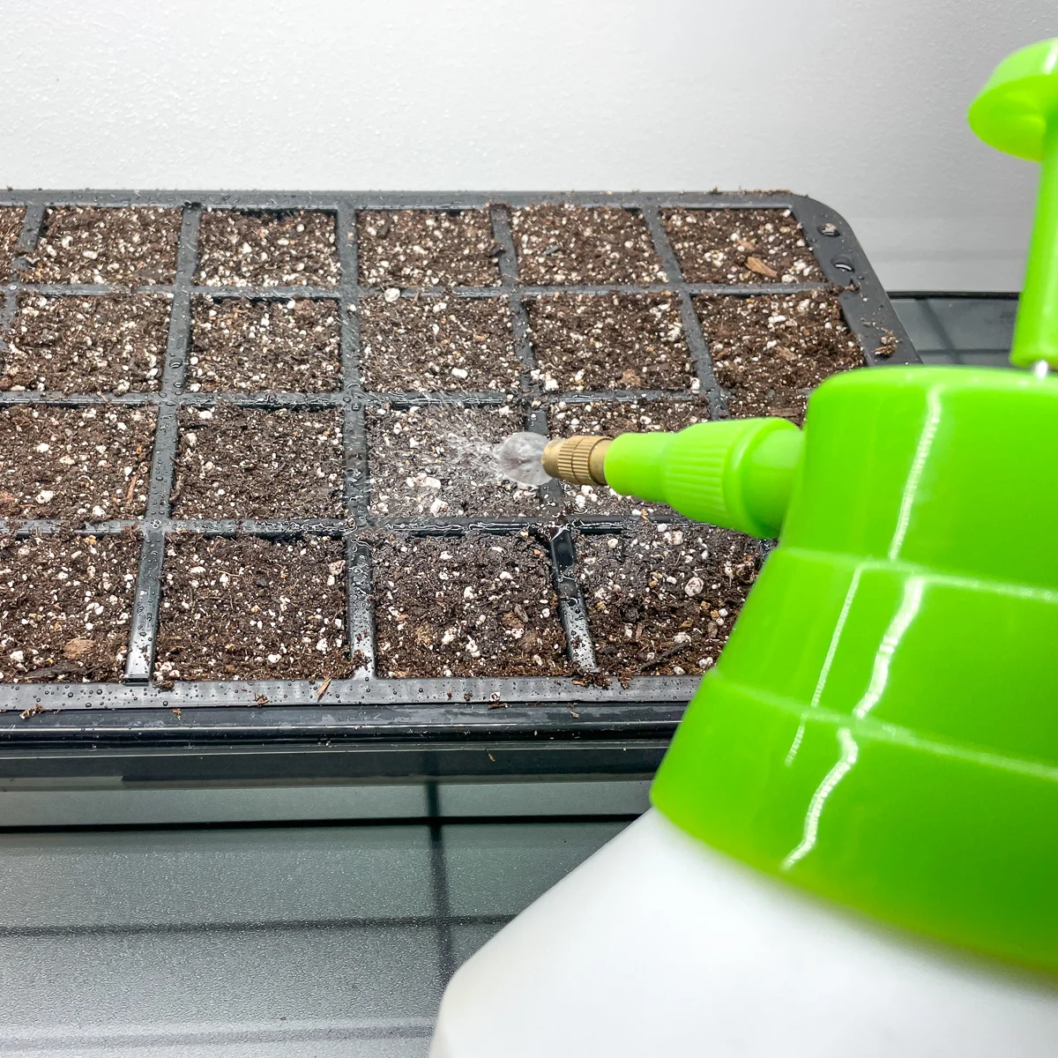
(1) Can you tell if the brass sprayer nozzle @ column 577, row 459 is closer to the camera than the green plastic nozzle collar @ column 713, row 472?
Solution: Nope
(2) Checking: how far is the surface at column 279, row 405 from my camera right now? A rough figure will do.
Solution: Around 55 centimetres
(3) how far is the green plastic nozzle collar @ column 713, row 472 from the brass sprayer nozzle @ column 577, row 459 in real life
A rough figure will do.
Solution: Around 11 centimetres
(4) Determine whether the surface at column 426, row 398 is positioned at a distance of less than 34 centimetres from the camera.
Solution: Nope
